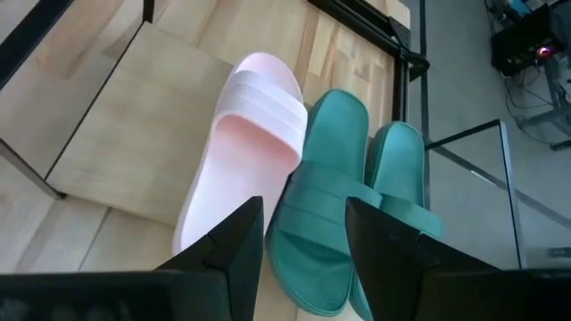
Are my fingertips within 0.1 m of the pink slide located at (254, 145)? (Y/N)
N.
how far left-right is the teal strap located at (397, 206) relative to the hand
(Unit: metres)
right 0.114
Is the teal strap located at (397, 206) still farther away than 0.3 m along the line the tool tip is pointing? (Y/N)
N.
